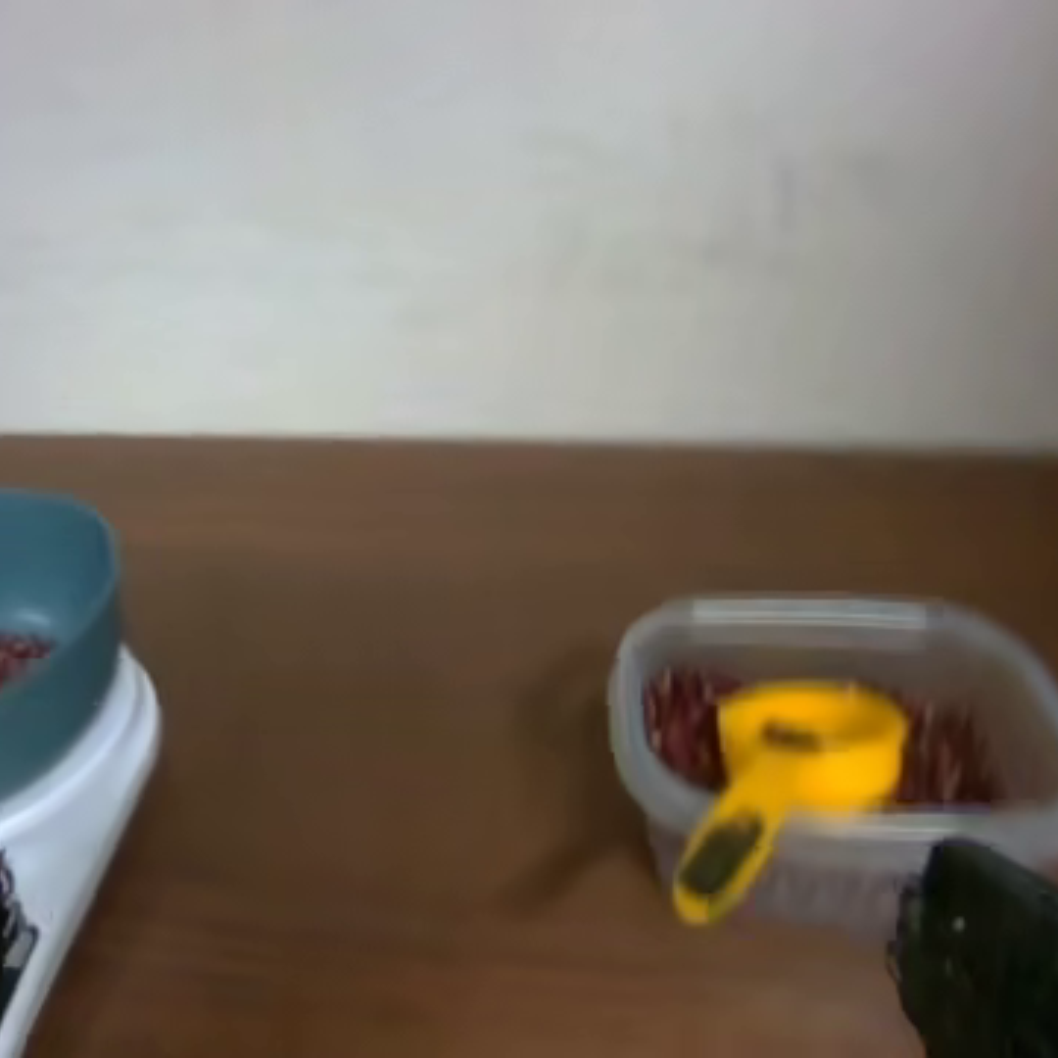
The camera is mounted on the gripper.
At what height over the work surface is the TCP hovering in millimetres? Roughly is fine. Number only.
238
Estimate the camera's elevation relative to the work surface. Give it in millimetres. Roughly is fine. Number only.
318
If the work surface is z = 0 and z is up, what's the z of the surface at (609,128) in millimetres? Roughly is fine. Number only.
209
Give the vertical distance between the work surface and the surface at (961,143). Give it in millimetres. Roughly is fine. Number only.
199
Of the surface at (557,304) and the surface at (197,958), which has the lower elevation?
surface at (197,958)
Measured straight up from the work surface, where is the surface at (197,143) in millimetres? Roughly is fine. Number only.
205
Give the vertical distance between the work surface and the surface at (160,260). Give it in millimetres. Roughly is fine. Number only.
130
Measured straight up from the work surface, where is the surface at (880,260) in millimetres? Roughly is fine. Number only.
129
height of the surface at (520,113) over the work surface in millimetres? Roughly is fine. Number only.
218
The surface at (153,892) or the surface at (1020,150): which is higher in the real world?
surface at (1020,150)
